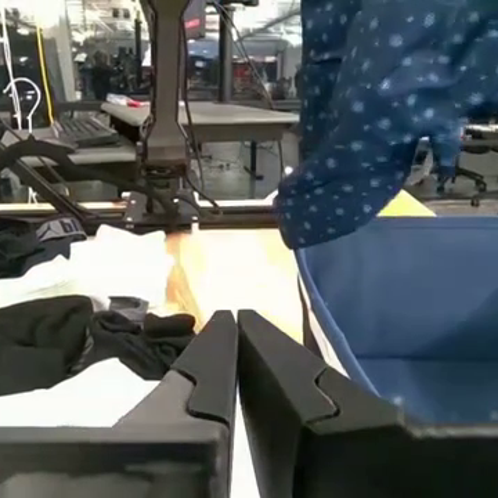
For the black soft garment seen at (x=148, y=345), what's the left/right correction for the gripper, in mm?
From here, 52mm to the left.
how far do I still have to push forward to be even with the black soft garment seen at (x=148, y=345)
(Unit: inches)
I'd say 8.9in.
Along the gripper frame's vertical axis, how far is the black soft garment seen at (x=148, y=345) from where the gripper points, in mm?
The gripper should go 150mm down.
